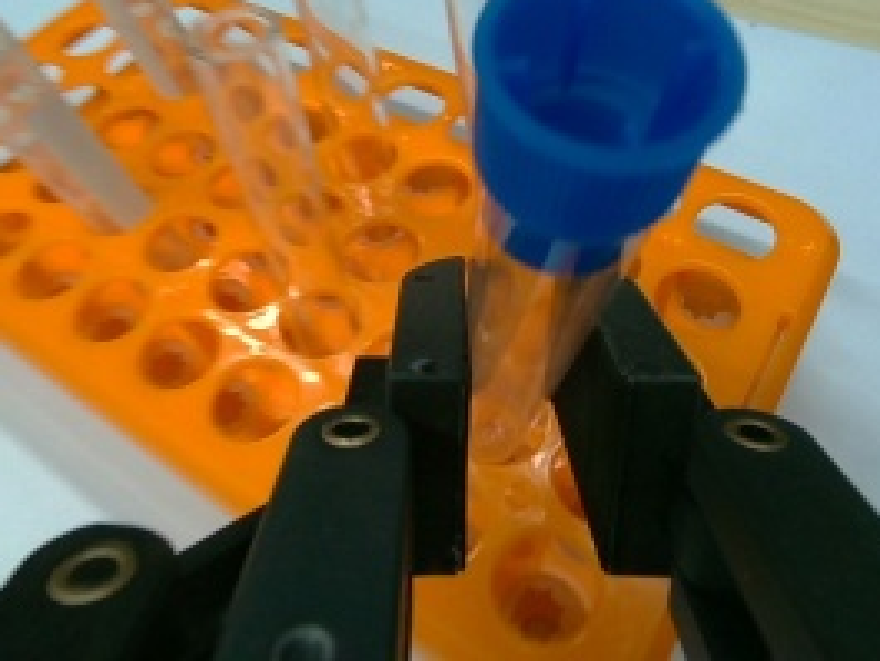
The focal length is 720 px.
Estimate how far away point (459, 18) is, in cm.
13.6
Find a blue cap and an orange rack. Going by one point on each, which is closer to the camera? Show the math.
Blue cap: pixel (606, 51), depth ~ 5.4 cm
Orange rack: pixel (137, 310), depth ~ 16.8 cm
Compare the depths: 5.4 < 16.8
Answer: blue cap
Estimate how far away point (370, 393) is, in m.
0.084
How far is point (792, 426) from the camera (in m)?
0.069
